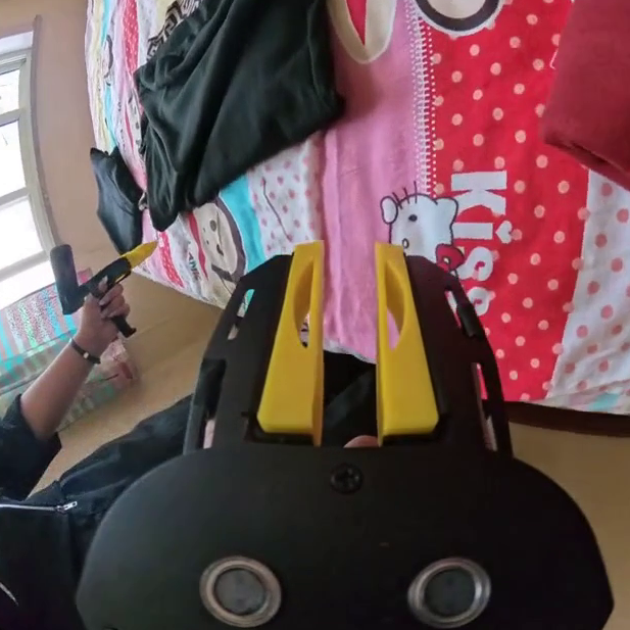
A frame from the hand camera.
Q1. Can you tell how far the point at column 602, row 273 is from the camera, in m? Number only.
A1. 0.111

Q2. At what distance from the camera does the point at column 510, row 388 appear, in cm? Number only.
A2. 18.3

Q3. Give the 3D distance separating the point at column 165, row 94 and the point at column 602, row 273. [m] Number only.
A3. 0.504

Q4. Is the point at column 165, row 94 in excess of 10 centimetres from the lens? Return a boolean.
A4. True

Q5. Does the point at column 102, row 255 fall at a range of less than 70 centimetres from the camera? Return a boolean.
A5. False

